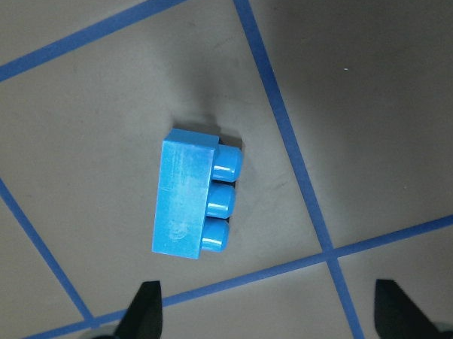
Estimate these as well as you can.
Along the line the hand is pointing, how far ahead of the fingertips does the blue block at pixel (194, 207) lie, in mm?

about 72 mm

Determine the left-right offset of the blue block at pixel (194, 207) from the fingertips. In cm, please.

left 4.4 cm

